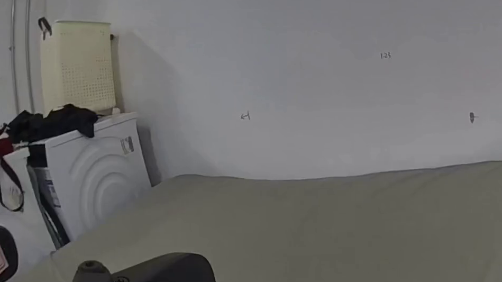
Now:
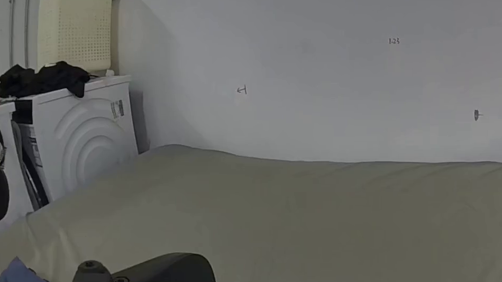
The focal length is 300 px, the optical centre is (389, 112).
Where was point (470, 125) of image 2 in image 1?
[467, 128]
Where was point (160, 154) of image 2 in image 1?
[172, 185]
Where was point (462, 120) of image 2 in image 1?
[458, 124]
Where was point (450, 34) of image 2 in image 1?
[439, 43]
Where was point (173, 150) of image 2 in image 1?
[185, 180]
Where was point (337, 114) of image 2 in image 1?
[338, 131]
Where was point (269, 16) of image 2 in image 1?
[264, 43]
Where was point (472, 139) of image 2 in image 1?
[471, 141]
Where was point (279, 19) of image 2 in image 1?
[274, 46]
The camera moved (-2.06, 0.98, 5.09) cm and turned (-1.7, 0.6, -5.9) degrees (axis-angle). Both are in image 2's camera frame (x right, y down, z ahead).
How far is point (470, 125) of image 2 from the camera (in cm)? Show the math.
Same point in image 1: (467, 128)
Lens distortion: small
Corrected for the turn = (467, 128) rotated by (1.7, -0.6, 5.9) degrees = (462, 127)
Disparity in x = 462 - 470 = -8 px, too small to triangulate
Depth by eye ≈ 118.9 cm
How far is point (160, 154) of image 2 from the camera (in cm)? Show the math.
Same point in image 1: (172, 185)
Lens distortion: too large to triangulate
Depth by eye ≈ 102.6 cm
